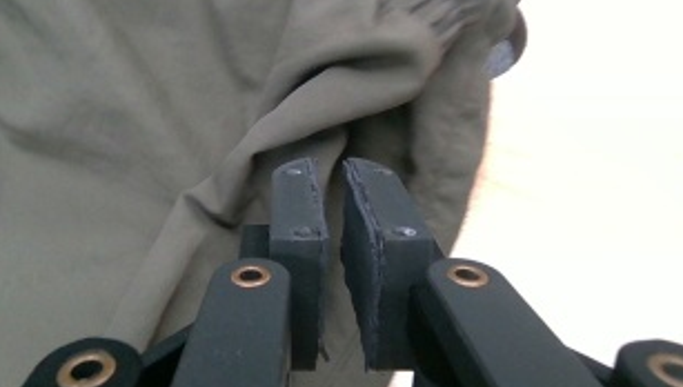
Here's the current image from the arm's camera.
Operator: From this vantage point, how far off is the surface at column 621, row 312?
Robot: Close to 14.2 cm.
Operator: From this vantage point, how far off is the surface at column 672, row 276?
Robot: Close to 14.6 cm.
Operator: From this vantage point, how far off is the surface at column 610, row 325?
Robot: Close to 14.1 cm.
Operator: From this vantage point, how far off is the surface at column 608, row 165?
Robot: Close to 15.9 cm.
